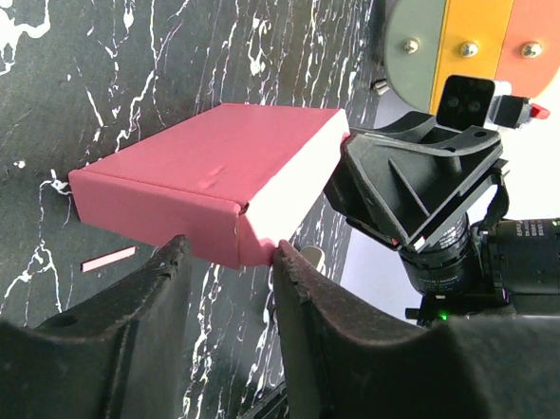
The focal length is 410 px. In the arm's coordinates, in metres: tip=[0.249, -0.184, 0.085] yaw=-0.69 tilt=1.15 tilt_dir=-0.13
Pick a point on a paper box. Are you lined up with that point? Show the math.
Paper box: at (218, 181)
Going straight down, the gripper lands at: (229, 244)
Offset right in the image ≈ 0.010 m (measured in the arm's xy plane; from this camera angle, the point appears left of the landing spot)
Offset up in the image ≈ 0.019 m
Image right, in the arm's axes = (cos(yaw), sin(yaw)) = (cos(-0.69), sin(-0.69)) = (0.771, -0.637)
Image up, in the arm's axes = (-sin(yaw), cos(yaw)) = (0.637, 0.771)
Move = offset right · image right + offset up · image up = 0.010 · (0.771, -0.637) + 0.019 · (0.637, 0.771) = (0.020, 0.008) m
New position = tip + move = (0.249, -0.184) + (0.020, 0.008) = (0.269, -0.176) m
Length of the move = √(0.020² + 0.008²) = 0.022 m
Lined up (within 0.02 m)? 0.022 ≥ 0.02, so no
